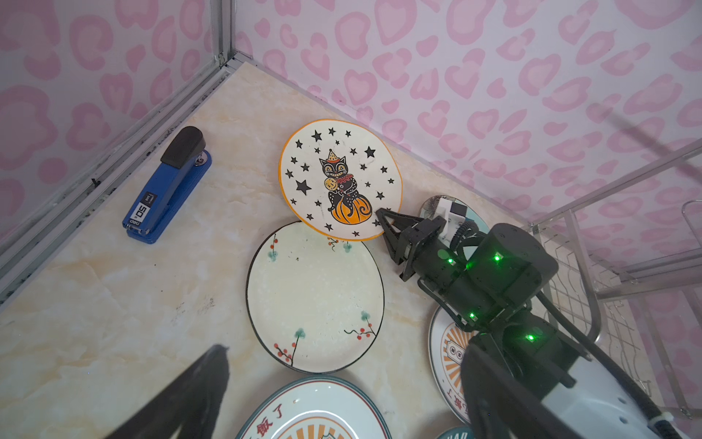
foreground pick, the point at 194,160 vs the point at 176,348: point at 176,348
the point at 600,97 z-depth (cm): 43.4
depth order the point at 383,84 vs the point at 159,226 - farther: point at 383,84
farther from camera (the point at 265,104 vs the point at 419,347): point at 265,104
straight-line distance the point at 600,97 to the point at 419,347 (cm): 51.6
